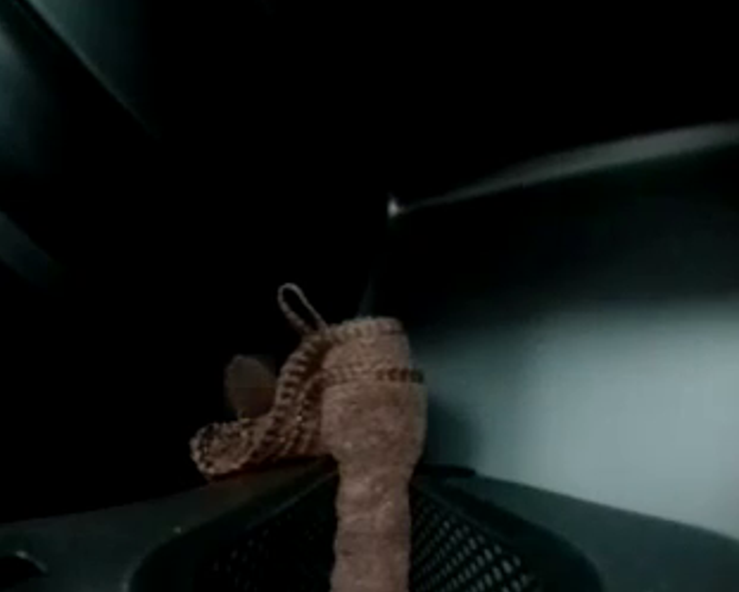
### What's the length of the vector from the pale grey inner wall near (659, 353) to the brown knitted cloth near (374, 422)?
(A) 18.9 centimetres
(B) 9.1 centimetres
B

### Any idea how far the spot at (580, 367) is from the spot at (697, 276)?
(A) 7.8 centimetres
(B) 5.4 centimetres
B

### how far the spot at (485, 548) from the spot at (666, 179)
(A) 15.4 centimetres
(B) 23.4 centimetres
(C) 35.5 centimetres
A

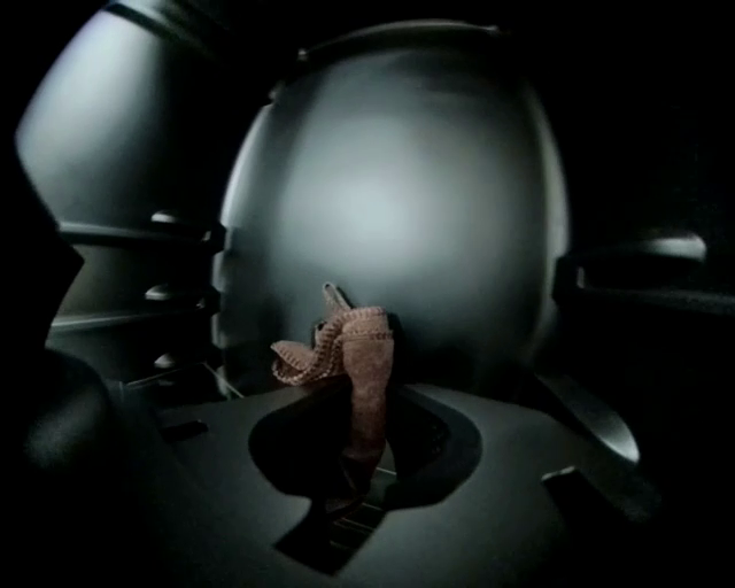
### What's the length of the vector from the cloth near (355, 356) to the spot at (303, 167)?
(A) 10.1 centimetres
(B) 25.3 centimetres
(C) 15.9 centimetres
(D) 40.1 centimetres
C

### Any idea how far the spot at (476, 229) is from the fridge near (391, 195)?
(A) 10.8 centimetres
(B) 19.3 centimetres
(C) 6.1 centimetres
C

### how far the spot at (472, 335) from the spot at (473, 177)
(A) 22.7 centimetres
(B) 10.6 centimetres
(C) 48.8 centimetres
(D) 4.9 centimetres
B

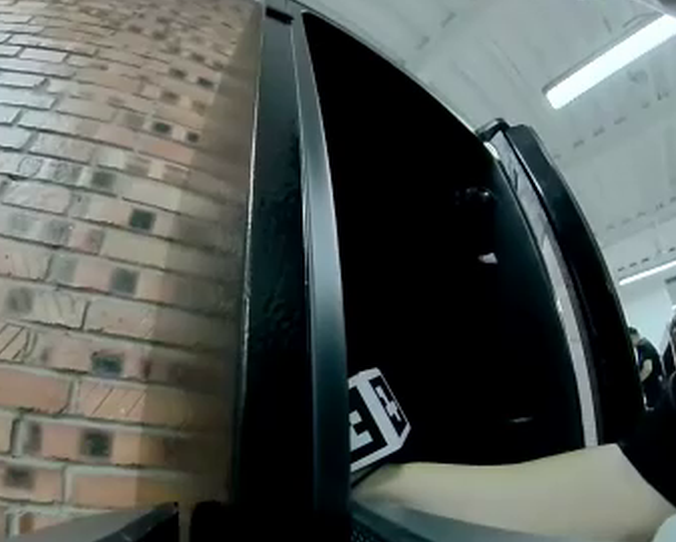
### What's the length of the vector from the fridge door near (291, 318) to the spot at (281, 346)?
1.0 centimetres

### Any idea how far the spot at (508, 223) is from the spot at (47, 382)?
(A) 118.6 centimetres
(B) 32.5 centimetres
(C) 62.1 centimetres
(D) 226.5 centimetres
C

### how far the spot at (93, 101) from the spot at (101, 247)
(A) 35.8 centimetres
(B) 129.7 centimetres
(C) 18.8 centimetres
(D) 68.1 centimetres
A

